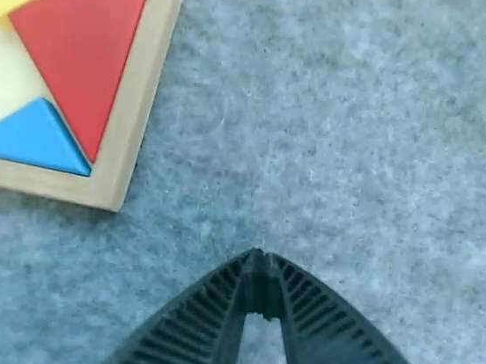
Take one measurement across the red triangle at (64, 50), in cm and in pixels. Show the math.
Real size ≈ 4.0 cm
Edge pixels: (20, 36), (122, 68)
Size in the image = √((122 - 20)² + (68 - 36)²) = 107 px
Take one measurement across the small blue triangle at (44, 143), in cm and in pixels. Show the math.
Real size ≈ 2.2 cm
Edge pixels: (40, 166), (52, 105)
Size in the image = √((52 - 40)² + (166 - 105)²) = 62 px
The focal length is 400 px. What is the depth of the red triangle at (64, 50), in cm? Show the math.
Depth = focal length · real size / size in the image = 400 · 4.0 / 107 = 15.0 cm
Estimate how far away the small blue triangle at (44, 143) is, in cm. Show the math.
Depth = focal length · real size / size in the image = 400 · 2.2 / 62 = 14.2 cm
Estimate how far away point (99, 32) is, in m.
0.146
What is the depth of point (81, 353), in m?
0.134
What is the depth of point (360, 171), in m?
0.145
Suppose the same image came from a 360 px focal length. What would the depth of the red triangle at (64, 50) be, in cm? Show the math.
Depth = focal length · real size / size in the image = 360 · 4.0 / 107 = 13.5 cm
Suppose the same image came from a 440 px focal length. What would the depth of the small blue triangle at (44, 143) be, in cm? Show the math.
Depth = focal length · real size / size in the image = 440 · 2.2 / 62 = 15.6 cm
